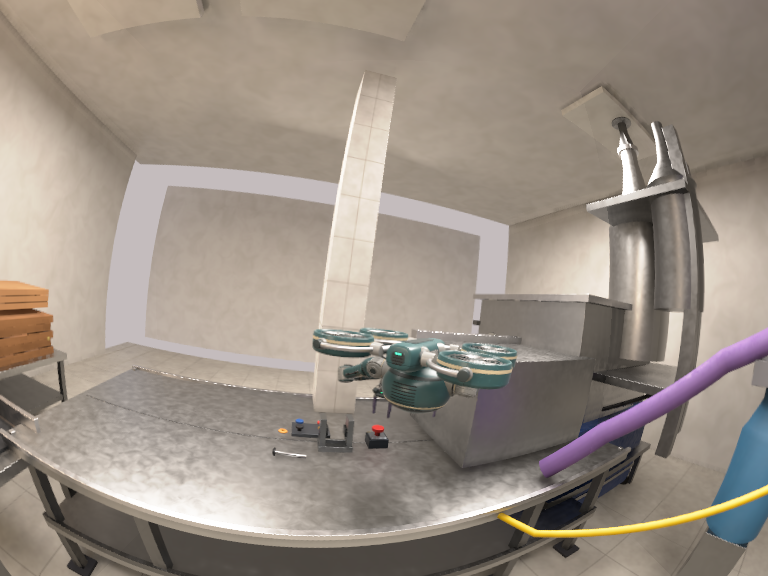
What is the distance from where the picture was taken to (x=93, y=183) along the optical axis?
282.9 centimetres

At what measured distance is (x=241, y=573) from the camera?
735 millimetres

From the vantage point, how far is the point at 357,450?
1.38 metres

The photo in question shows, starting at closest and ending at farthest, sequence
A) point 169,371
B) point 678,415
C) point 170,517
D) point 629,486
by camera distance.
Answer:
point 170,517 < point 678,415 < point 629,486 < point 169,371

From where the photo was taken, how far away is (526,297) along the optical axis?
7.098ft

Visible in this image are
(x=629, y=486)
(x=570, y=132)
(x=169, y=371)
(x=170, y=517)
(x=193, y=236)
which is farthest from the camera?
(x=193, y=236)

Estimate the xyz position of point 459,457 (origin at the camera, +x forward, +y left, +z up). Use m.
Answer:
(1.297, -0.392, -0.879)

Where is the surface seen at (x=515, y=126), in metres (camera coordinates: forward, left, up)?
(2.862, -1.574, 1.933)

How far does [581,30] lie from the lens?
1.24 metres

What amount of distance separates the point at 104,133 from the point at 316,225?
530.2 centimetres

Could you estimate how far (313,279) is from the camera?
6.96 meters

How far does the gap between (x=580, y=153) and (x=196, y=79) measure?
489.2 centimetres

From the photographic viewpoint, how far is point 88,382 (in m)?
2.42

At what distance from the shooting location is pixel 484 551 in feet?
3.47

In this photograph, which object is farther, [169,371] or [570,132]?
[169,371]

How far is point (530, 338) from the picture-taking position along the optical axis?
2136mm

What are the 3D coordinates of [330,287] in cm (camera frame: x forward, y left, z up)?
(187.6, 34.9, 0.3)

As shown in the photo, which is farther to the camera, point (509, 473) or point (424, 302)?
point (424, 302)

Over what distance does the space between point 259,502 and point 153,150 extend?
597.6 centimetres

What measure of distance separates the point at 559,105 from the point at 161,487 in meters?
4.11

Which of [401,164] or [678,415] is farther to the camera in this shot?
[401,164]

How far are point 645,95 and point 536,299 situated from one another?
8.042ft

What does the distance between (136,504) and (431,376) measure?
118.9 cm
